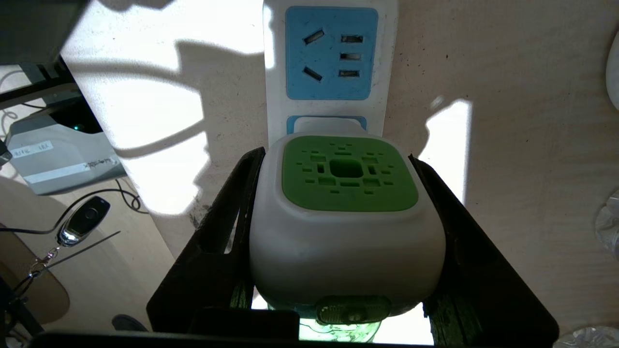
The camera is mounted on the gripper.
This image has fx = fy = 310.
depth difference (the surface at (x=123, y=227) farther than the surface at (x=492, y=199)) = 97 cm
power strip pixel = (x=331, y=52)
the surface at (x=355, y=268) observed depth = 7 cm
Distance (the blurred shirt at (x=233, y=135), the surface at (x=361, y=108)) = not in this picture
